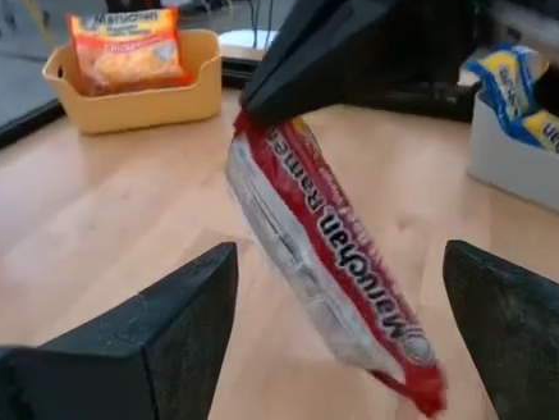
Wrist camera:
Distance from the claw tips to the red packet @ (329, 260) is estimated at 2 inches.
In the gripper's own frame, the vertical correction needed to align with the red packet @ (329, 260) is 1 inch down.
